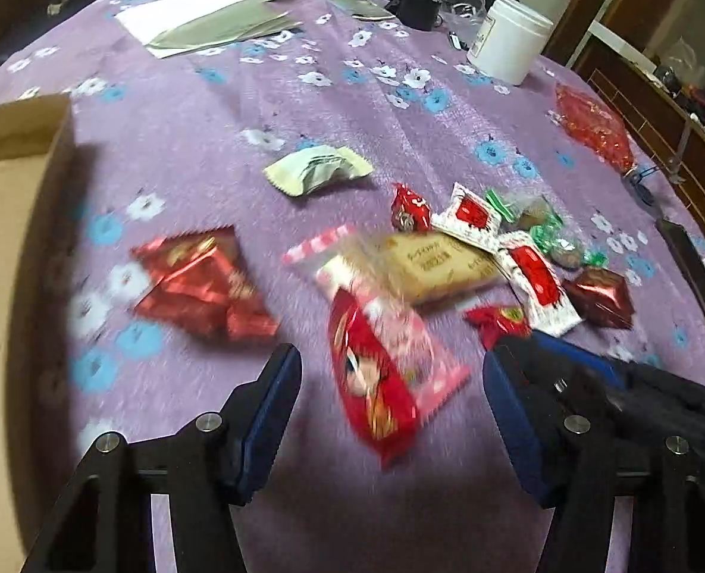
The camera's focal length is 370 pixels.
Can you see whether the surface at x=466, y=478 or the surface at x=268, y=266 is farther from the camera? The surface at x=268, y=266 sits farther back.
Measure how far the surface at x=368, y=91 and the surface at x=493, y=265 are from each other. About 18.4 cm, straight-line.
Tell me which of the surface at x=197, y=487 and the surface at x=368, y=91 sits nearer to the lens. The surface at x=197, y=487 is closest.
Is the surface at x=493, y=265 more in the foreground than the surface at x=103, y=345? no
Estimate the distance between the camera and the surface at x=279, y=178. 19.4 cm from the camera.
